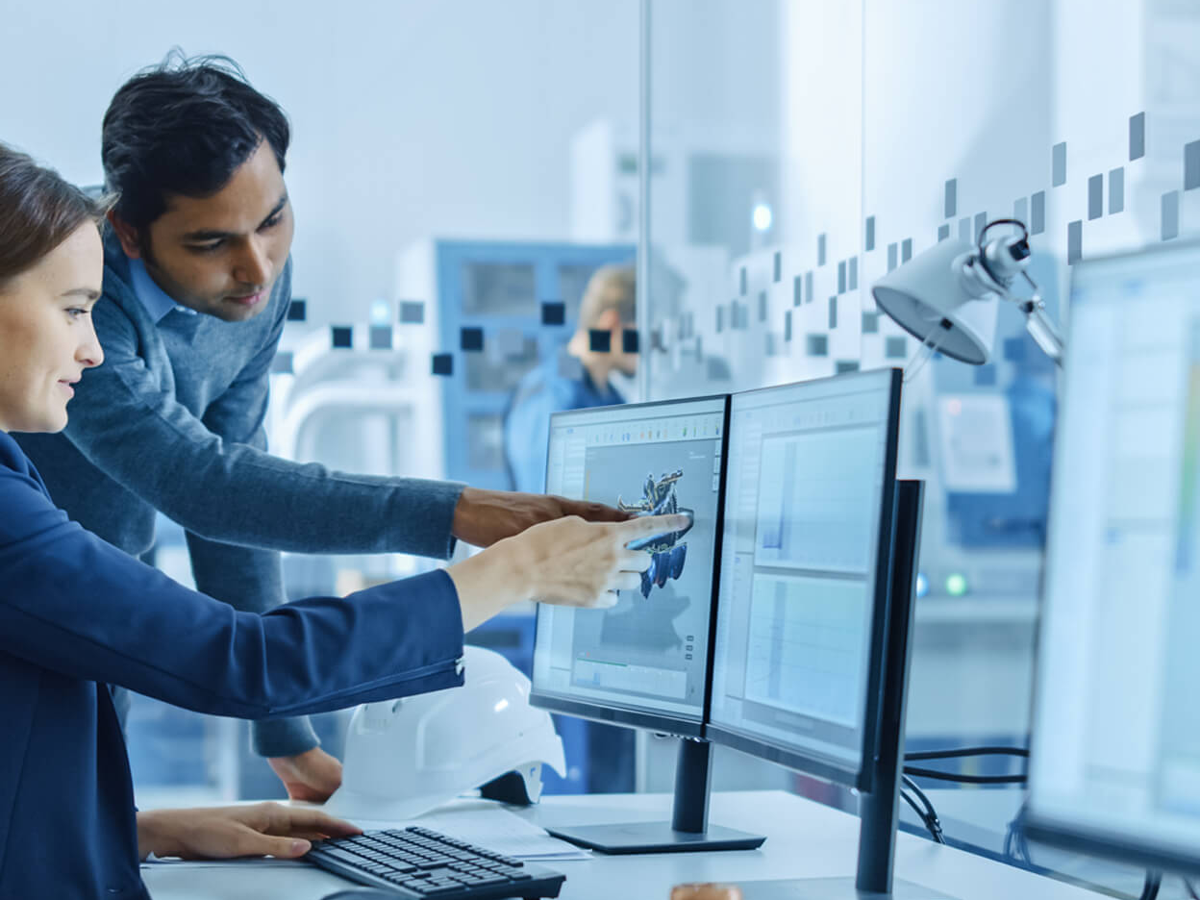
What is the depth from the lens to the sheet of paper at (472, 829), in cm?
165.2
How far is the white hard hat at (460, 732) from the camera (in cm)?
176.0
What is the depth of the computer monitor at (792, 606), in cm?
130.9
